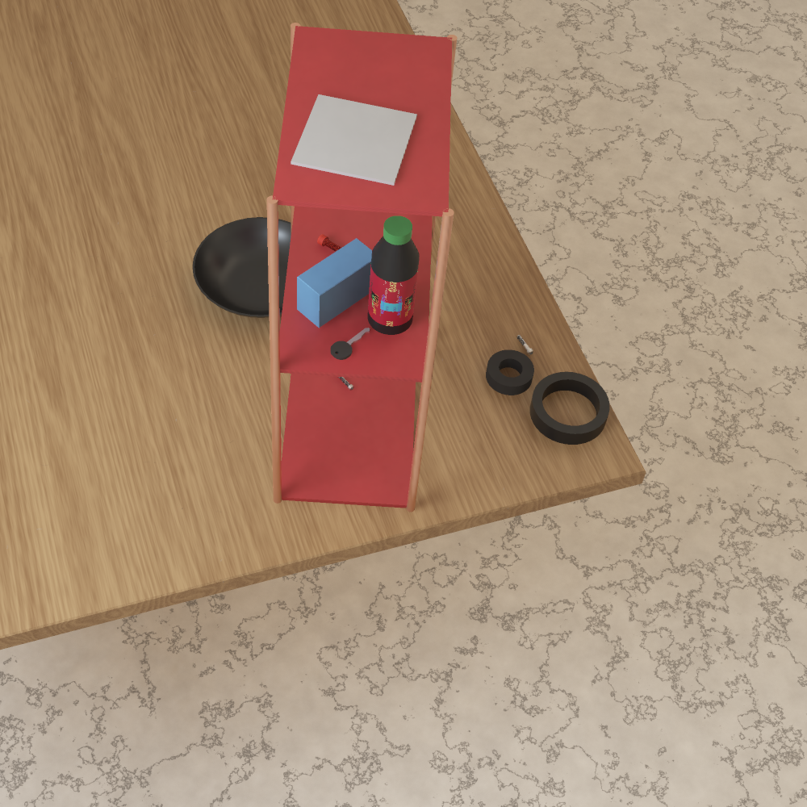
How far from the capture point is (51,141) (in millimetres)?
2037

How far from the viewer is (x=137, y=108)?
6.867ft

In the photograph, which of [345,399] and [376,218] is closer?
[376,218]

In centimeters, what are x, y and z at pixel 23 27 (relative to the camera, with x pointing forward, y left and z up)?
(219.2, 61.5, 60.8)

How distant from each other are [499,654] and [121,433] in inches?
42.74

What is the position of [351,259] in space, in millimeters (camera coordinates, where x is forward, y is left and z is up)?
(1501, 58, 160)

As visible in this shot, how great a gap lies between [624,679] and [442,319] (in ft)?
3.251

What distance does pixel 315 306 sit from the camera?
1.487m

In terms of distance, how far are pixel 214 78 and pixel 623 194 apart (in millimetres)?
1456

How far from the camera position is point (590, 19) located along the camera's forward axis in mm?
3747

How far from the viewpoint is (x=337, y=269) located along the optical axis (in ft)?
4.890

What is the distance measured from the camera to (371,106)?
4.432 ft

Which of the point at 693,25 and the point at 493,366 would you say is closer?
the point at 493,366

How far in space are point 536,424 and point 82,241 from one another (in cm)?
69.5

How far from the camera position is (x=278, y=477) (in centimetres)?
163.0

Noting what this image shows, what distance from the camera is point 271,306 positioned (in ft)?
4.533

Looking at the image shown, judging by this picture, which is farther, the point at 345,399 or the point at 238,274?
the point at 238,274

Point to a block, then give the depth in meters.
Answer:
(335, 283), 1.477 meters
